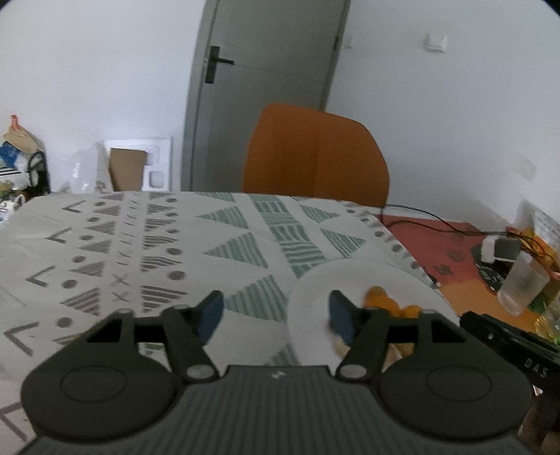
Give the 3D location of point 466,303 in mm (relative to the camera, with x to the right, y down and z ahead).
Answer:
(315, 115, 340)

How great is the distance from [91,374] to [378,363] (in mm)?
78

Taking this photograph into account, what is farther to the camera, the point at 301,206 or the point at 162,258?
the point at 301,206

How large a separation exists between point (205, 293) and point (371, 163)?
0.703 meters

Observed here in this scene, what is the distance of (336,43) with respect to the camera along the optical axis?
4.469ft

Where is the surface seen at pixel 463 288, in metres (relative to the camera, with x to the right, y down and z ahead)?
(0.336, 0.098, 0.377)

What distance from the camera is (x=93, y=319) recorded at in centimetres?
19.7

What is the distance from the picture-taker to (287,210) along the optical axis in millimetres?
460

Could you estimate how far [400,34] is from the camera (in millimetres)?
889

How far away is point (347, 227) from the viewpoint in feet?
1.481

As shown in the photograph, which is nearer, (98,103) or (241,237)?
(241,237)

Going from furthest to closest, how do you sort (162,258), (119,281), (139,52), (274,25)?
(274,25) → (139,52) → (162,258) → (119,281)

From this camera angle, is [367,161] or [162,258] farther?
[367,161]

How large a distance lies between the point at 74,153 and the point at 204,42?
3.546ft

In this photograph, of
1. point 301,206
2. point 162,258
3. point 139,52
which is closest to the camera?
point 162,258

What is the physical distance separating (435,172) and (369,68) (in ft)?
2.443

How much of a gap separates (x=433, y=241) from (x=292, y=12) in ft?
5.162

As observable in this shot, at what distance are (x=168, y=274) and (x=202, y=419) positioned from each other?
9.68 inches

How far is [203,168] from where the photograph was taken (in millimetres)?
1617

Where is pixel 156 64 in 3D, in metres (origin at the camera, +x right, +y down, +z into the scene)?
(-0.711, -0.993, 1.164)

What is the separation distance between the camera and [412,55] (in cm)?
86.2

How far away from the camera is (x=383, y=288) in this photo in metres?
0.293

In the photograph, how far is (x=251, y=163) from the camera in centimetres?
63.6
